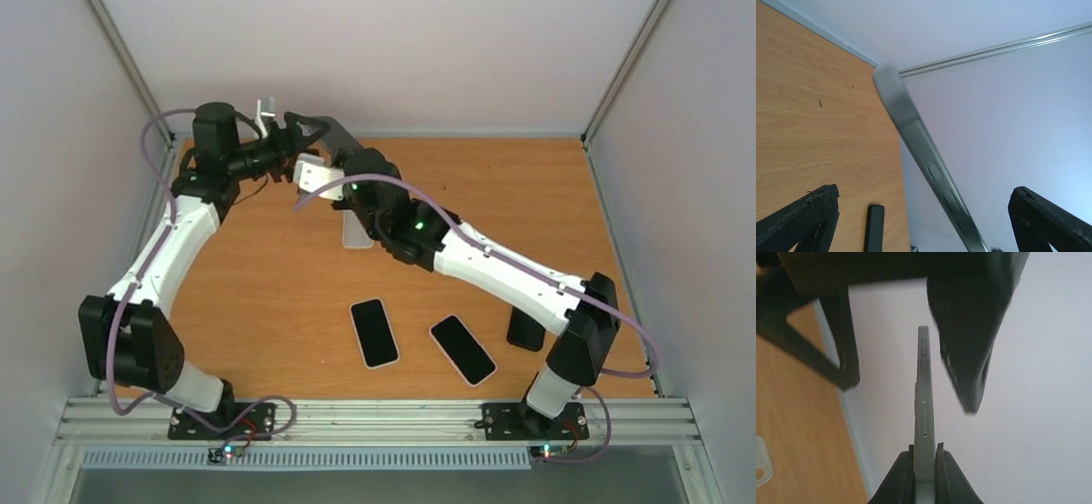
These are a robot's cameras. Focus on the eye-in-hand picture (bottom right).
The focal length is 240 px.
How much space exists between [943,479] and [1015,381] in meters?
0.42

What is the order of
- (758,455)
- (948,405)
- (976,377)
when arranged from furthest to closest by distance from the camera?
(948,405) → (758,455) → (976,377)

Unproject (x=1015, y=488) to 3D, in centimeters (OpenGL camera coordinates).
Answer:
(18.7, -22.6, -47.3)

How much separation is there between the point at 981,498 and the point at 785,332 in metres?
0.52

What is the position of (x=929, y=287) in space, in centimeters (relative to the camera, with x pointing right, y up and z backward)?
(0.2, 2.3, -6.0)

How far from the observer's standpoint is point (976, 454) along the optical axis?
49.2cm

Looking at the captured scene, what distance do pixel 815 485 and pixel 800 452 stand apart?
7.2 centimetres

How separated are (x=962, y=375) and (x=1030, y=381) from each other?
0.40 meters

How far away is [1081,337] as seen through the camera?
0.40 meters

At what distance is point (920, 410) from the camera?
0.343ft

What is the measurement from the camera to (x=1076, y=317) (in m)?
0.40

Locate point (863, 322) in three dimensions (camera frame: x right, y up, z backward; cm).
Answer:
(-14.2, 13.0, -54.8)

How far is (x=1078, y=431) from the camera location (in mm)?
420

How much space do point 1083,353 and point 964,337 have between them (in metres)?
0.43

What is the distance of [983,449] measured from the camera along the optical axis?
0.48 meters

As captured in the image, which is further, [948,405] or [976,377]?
[948,405]

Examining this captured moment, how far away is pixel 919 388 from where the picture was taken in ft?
0.39

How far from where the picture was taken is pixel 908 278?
0.198 ft

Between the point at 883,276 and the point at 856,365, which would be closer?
the point at 883,276

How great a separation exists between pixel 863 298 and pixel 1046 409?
452mm

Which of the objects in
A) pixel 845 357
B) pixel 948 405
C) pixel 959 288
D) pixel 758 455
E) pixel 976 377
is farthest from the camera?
pixel 948 405

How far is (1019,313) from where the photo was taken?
1.418 ft

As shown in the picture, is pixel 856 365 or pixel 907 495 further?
pixel 856 365
